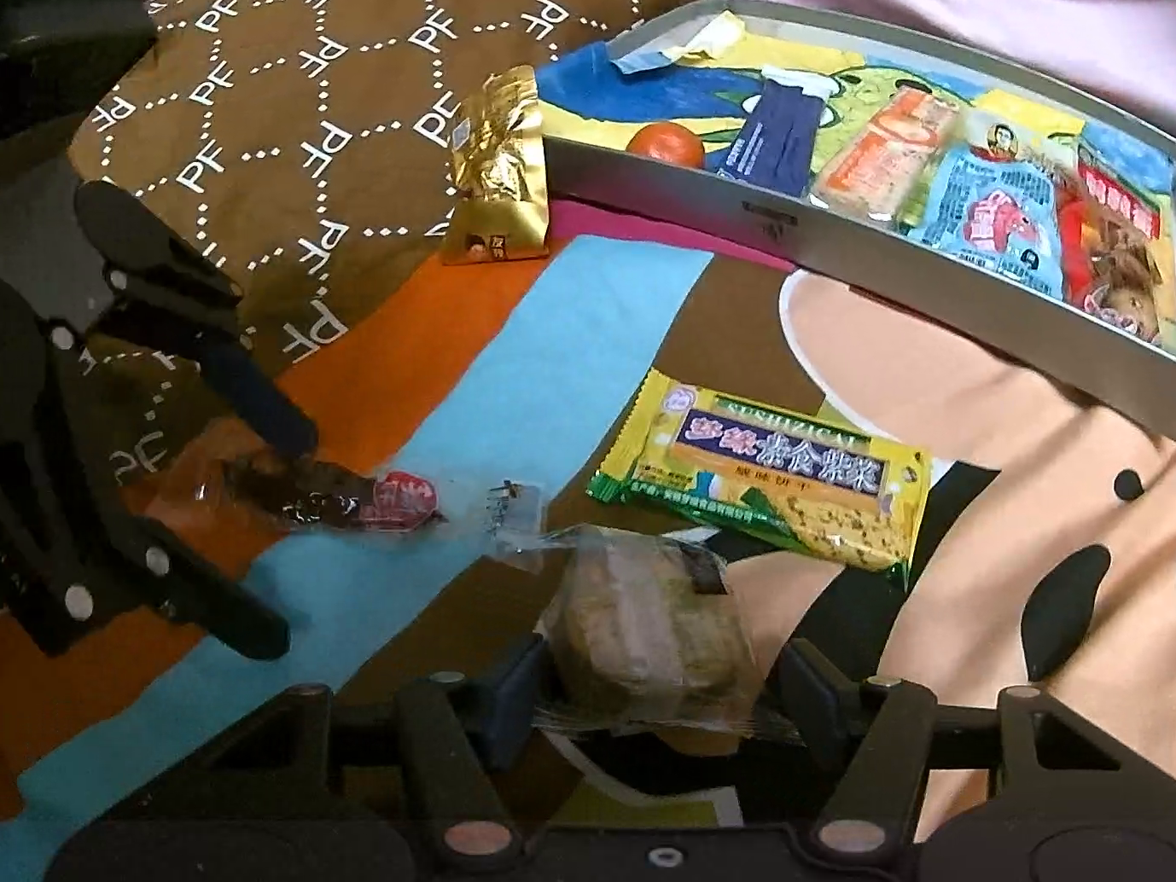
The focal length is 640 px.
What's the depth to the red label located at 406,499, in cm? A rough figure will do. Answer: 20
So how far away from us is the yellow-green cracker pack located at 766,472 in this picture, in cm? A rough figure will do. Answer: 21
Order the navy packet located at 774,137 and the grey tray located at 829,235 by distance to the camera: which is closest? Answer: grey tray
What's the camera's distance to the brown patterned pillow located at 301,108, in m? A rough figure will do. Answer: 0.28
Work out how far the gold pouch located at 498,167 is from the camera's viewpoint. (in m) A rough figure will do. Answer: 0.26
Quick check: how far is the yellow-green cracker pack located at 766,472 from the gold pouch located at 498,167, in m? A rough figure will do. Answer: 0.19
